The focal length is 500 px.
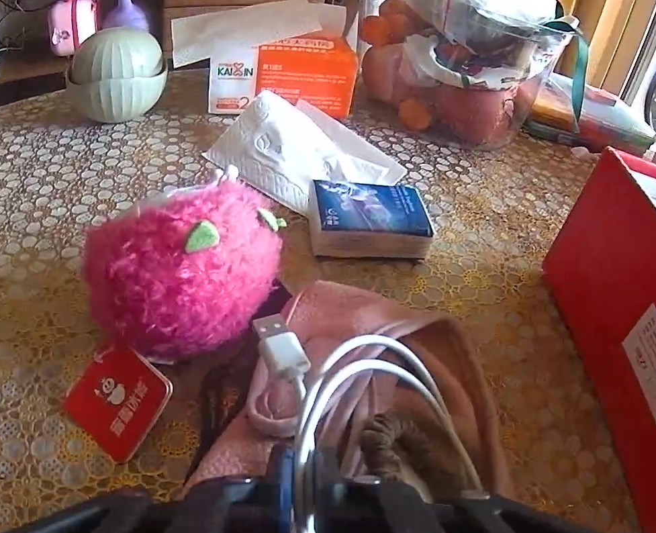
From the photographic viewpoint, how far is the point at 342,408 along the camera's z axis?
7.46 inches

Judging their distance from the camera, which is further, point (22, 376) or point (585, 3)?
point (585, 3)

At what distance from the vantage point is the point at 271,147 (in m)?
0.38

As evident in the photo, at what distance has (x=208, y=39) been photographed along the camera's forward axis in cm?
40.0

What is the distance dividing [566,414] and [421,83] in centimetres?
31.9

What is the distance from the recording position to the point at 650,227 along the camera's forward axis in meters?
0.23

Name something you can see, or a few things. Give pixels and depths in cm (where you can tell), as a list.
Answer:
- coiled cable (357, 378)
- tissue pack (372, 217): 30.8 cm
- plush toy (182, 270): 19.0 cm

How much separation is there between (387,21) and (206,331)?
1.134 ft

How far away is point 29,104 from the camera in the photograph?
1.424 feet

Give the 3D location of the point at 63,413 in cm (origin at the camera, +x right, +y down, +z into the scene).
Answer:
(-12.7, 6.7, 20.8)

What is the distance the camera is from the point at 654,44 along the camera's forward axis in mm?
1388

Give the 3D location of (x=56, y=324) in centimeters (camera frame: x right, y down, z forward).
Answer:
(-14.9, 2.8, 24.5)

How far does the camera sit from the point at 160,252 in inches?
7.47

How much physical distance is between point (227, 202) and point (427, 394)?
11.8 centimetres

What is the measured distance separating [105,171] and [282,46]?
182mm

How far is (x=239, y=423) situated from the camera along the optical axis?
188 mm

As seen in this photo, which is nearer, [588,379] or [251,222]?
[251,222]

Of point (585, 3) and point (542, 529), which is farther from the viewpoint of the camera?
point (585, 3)
